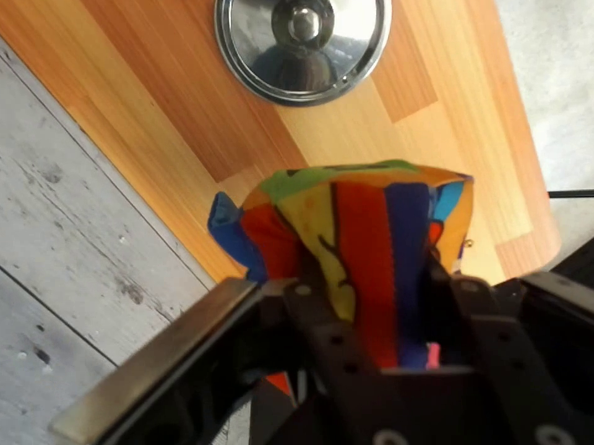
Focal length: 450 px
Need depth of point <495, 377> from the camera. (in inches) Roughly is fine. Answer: About 3 in
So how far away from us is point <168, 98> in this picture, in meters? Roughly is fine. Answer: About 0.32 m
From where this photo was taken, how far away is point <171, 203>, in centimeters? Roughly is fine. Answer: About 37 cm
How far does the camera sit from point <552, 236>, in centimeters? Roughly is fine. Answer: About 38 cm
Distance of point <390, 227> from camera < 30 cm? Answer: Yes
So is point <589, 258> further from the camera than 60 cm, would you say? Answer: Yes
